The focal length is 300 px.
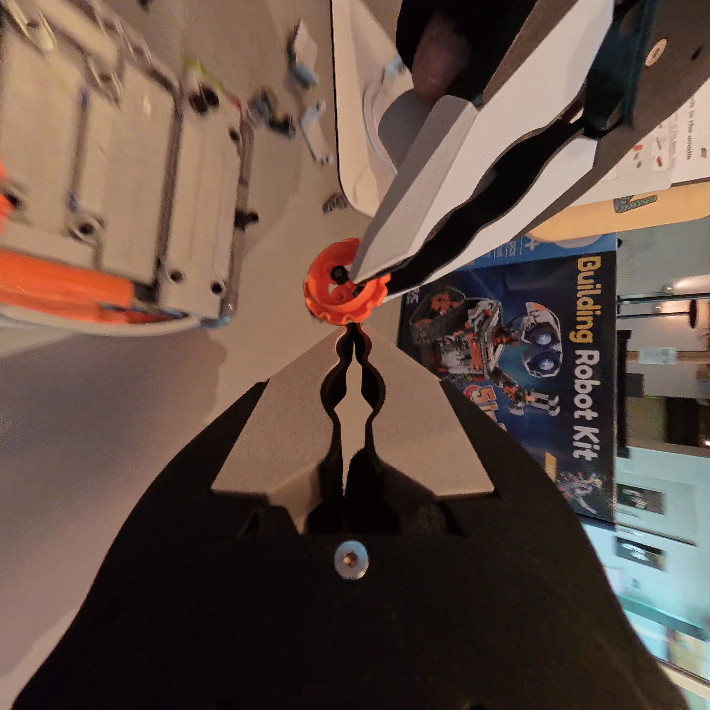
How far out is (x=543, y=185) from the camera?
116mm

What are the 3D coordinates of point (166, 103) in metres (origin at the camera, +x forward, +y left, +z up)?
(0.109, 0.069, 0.092)

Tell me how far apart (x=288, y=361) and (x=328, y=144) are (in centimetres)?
22.6

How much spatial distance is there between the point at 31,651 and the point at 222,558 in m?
0.206

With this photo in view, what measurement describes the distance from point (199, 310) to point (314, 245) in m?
0.197

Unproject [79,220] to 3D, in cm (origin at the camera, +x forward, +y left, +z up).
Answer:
(9.2, 8.5, 4.2)

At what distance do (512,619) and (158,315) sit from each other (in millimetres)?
135

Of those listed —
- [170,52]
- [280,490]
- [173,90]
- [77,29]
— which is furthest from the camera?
[170,52]

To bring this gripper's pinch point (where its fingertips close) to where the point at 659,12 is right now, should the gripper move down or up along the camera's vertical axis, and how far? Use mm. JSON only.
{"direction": "up", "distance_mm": 79}

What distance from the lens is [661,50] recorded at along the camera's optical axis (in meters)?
0.091

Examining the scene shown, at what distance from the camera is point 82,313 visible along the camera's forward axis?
0.324 feet

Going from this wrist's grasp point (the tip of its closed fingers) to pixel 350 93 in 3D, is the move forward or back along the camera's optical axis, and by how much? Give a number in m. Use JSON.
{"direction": "forward", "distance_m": 0.169}

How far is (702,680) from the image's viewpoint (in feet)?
13.012

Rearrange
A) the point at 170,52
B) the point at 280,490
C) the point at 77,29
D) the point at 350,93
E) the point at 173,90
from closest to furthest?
the point at 280,490 < the point at 77,29 < the point at 173,90 < the point at 170,52 < the point at 350,93

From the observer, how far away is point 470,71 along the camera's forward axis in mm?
83

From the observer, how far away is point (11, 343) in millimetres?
143

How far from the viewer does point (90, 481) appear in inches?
6.53

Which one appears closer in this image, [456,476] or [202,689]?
[202,689]

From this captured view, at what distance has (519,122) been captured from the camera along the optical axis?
0.091 m

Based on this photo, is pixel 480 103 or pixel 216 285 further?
pixel 216 285

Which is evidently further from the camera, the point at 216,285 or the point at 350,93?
the point at 350,93

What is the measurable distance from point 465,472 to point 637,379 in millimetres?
4690

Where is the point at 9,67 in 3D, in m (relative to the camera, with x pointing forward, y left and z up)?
(0.077, 0.090, 0.075)

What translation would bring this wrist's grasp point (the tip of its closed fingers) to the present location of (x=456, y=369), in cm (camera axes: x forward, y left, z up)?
(20.1, -12.0, -3.2)

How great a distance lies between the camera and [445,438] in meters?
0.076

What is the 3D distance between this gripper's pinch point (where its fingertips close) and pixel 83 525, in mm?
186
